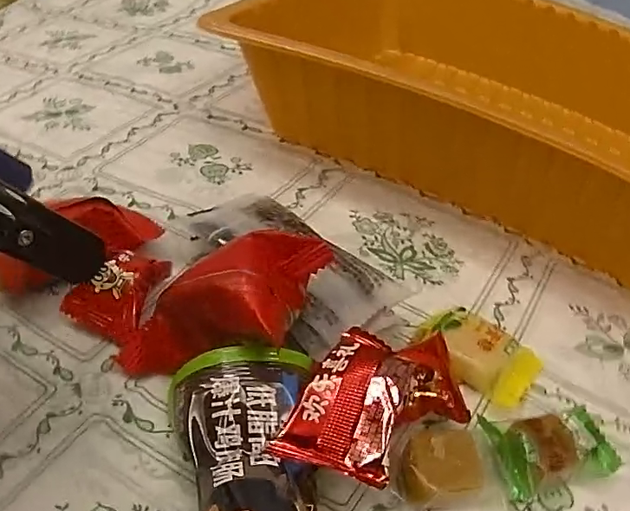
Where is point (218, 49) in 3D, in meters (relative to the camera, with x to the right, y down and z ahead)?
(-0.062, -0.142, 0.425)

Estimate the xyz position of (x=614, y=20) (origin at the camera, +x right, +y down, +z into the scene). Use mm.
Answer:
(342, -283, 657)

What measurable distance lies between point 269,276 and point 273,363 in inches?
1.01

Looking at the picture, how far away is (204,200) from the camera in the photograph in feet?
0.931

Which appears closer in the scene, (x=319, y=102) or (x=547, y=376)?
(x=547, y=376)

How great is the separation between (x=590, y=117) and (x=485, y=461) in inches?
11.46

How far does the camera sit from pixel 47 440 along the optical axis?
0.593ft

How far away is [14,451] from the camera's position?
17.6 cm

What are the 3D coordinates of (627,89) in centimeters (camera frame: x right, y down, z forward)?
(20.0, -11.4, 37.6)

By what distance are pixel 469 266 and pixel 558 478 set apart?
10.5cm

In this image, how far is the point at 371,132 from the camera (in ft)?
0.963

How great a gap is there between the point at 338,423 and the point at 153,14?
1.370ft

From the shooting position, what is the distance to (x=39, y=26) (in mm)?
463

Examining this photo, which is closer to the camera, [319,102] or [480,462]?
[480,462]

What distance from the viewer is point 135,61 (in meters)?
0.404

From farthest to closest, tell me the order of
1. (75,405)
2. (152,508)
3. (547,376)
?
(547,376) > (75,405) > (152,508)

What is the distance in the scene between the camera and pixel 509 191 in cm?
27.4

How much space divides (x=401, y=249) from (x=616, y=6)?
641 millimetres

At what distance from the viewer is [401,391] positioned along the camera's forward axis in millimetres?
173

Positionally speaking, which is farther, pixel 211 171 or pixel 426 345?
pixel 211 171

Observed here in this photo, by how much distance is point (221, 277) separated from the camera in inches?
7.36

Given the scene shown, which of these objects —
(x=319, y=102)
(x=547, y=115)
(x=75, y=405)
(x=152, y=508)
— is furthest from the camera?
(x=547, y=115)

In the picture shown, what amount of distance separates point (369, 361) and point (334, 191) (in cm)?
13.6
